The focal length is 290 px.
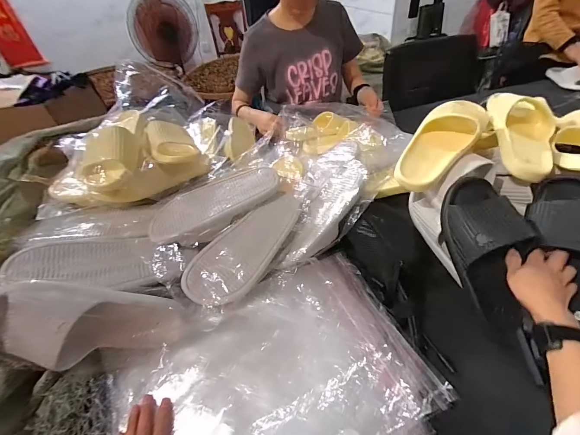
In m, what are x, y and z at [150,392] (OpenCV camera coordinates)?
(-0.211, 0.265, 0.441)

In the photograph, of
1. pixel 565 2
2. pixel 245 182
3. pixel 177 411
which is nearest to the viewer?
pixel 177 411

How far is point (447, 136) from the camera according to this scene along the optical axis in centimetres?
52.9

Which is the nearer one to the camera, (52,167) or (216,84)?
(52,167)

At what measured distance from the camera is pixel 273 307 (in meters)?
0.518

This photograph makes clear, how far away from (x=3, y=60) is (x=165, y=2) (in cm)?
119.4

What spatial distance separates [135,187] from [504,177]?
2.401 ft

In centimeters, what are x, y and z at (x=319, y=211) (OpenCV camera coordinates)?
(6.0, -1.3, 58.8)

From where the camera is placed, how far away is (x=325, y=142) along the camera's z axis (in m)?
0.927

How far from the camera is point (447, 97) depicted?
1.526 metres

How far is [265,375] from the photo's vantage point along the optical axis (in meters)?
0.435

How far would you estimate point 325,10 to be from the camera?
1.001 meters

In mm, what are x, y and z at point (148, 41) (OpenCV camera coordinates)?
(-975, -1212, 2006)

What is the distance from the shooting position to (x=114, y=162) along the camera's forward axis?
55.5 centimetres

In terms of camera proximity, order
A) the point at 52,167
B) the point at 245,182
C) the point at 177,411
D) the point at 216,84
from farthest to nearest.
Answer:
the point at 216,84 → the point at 52,167 → the point at 245,182 → the point at 177,411

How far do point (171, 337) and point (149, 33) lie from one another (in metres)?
2.295

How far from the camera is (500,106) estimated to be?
1.894 feet

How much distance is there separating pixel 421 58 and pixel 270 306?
1.421m

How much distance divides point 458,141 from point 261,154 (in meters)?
0.452

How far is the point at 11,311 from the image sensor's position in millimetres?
393

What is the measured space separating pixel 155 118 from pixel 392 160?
0.664m

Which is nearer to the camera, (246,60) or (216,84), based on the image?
(246,60)

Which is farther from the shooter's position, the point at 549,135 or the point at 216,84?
the point at 216,84
